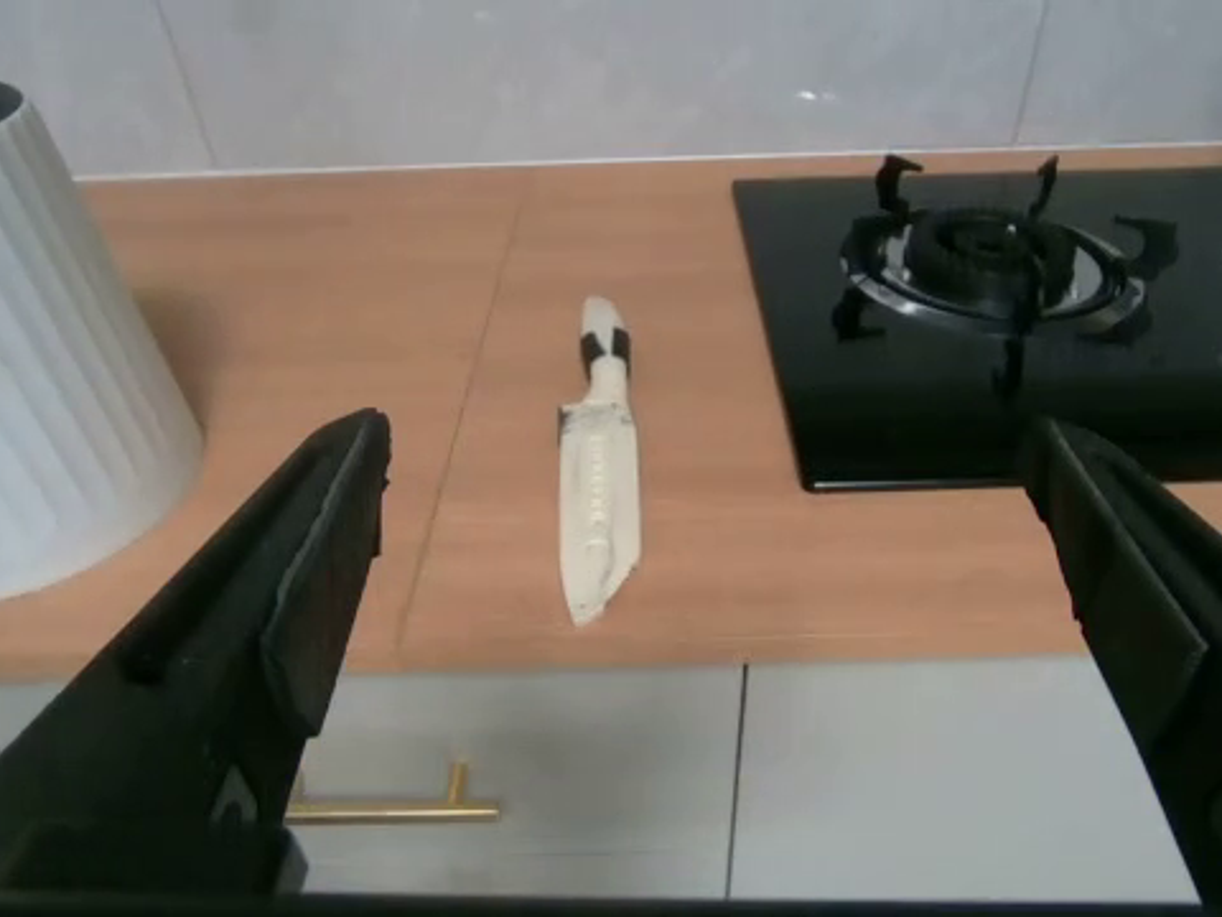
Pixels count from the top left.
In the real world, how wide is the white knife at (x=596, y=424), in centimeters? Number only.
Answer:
4.1
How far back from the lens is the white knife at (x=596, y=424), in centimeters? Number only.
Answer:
45.3
